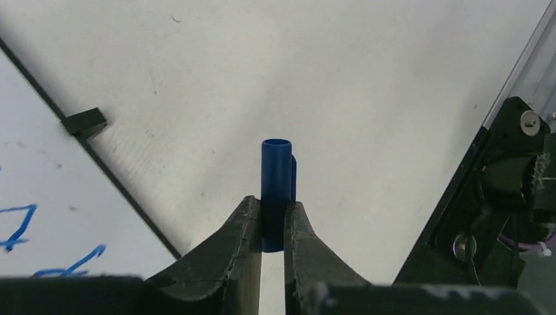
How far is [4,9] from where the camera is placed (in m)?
0.305

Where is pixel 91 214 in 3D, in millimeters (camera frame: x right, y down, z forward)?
(-130, 40, 275)

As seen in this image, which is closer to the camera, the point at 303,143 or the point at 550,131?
the point at 303,143

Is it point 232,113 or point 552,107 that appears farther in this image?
point 552,107

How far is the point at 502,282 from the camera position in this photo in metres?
0.426

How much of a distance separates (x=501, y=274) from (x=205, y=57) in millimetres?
387

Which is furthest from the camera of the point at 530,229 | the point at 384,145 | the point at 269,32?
the point at 530,229

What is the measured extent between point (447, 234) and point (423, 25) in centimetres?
22.1

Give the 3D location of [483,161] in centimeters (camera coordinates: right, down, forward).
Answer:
(22.3, 0.4, 41.8)

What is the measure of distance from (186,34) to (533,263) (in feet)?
1.476

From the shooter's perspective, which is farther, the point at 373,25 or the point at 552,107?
the point at 552,107

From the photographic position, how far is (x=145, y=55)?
333 mm

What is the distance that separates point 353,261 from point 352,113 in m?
0.144

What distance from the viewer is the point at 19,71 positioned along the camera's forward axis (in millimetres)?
278

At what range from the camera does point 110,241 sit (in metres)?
0.278

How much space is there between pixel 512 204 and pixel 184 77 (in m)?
0.337

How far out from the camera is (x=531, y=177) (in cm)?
35.8

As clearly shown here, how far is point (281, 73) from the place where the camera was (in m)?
0.366

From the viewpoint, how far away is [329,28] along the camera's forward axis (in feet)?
1.252

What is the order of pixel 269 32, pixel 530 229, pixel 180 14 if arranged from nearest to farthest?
pixel 180 14
pixel 269 32
pixel 530 229

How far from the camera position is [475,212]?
41.5 centimetres

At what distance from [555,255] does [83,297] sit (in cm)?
55.2

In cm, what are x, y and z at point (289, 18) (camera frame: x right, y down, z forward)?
(1.1, -13.0, 37.1)
